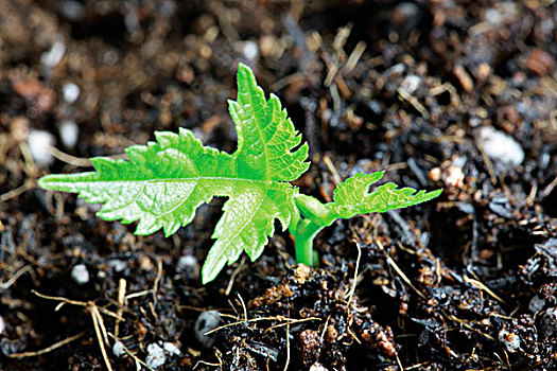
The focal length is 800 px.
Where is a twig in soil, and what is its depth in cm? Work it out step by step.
Pixel: (264, 319)
Edges: (204, 334), (320, 318)
Span in pixels = sqrt((320 - 204)**2 + (334 - 318)**2) = 117 px
Real span ~ 1.1 cm
Distance = focal length * real span / span in pixels = 800 * 1.1 / 117 = 7.5 cm
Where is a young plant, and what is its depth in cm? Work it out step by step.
Pixel: (236, 178)
Edges: (38, 181), (439, 191)
Span in pixels = sqrt((439 - 38)**2 + (191 - 181)**2) = 401 px
Real span ~ 3.6 cm
Distance = focal length * real span / span in pixels = 800 * 3.6 / 401 = 7.2 cm
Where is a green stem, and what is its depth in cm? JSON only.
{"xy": [309, 227], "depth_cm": 7.5}
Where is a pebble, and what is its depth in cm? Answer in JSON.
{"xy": [500, 146], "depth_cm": 8.8}
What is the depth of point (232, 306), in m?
0.077
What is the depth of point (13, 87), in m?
0.101
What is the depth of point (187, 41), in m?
0.104
